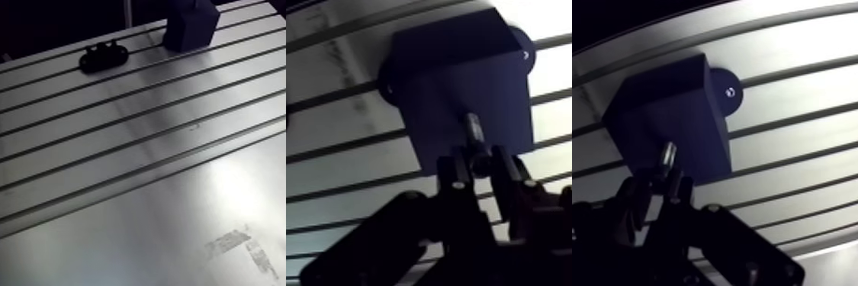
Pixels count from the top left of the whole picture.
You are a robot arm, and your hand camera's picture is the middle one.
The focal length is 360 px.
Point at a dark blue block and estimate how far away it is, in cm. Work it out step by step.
Position in the image: (465, 77)
Endpoints: (395, 106), (528, 76)
Apparent span = sqrt((528 - 395)^2 + (106 - 76)^2) = 136 px
Physical span ≈ 7.6 cm
Depth = focal length * physical span / apparent span = 360 * 7.6 / 136 = 20.1 cm
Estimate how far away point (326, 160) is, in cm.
31.7
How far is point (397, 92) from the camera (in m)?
0.195
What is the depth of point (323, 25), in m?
0.240
